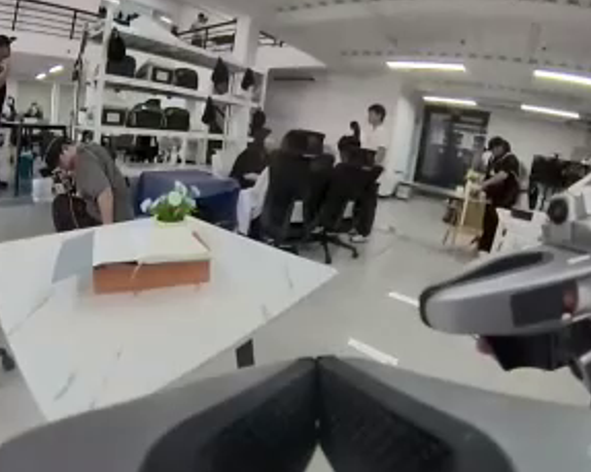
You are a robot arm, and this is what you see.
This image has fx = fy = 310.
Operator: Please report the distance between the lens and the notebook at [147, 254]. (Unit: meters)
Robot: 0.573 meters, roughly.
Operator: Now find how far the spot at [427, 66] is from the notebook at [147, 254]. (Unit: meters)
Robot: Around 4.935 meters.
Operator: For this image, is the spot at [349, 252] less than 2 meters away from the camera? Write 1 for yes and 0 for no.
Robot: 0
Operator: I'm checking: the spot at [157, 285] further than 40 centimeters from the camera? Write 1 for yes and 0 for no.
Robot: 1
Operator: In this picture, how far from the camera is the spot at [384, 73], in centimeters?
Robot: Somewhere near 480.7 centimeters.
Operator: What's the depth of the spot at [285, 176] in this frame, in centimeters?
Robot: Maybe 216.7 centimeters.
